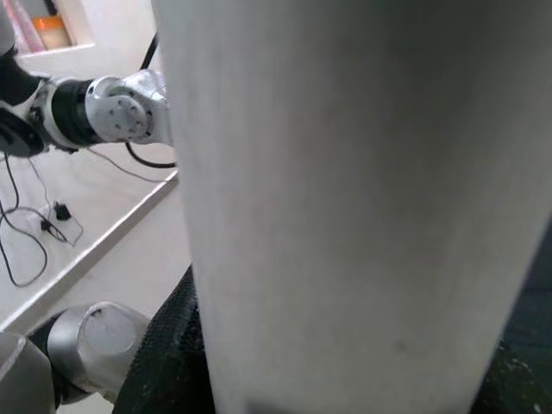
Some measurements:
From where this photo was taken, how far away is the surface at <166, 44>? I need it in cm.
I'd estimate 4.8 centimetres.
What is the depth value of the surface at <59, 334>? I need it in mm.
Roughly 310 millimetres.
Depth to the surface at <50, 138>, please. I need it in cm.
Somewhere near 31.4 centimetres.
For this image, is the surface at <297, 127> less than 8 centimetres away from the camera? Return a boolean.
True
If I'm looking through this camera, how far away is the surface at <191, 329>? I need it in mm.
It's 66 millimetres away.
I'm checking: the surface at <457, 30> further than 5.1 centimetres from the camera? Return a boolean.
False
